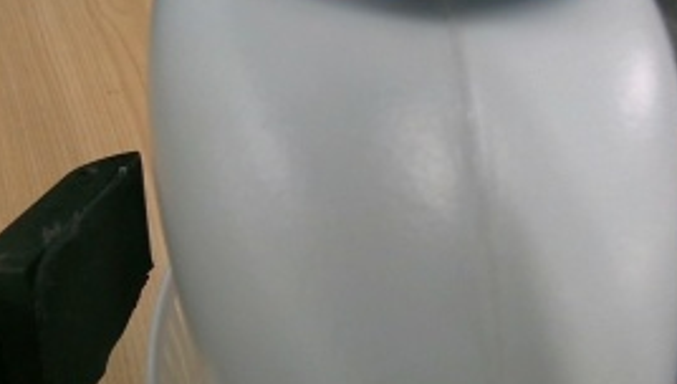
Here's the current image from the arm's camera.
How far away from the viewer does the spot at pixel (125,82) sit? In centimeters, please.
Looks like 32.3 centimeters.
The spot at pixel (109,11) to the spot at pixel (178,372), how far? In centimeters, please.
Straight line: 25.7 centimeters.
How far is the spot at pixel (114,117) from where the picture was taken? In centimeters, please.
That's 30.6 centimeters.
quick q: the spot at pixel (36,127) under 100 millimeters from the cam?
no
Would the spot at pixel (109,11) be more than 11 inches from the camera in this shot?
yes
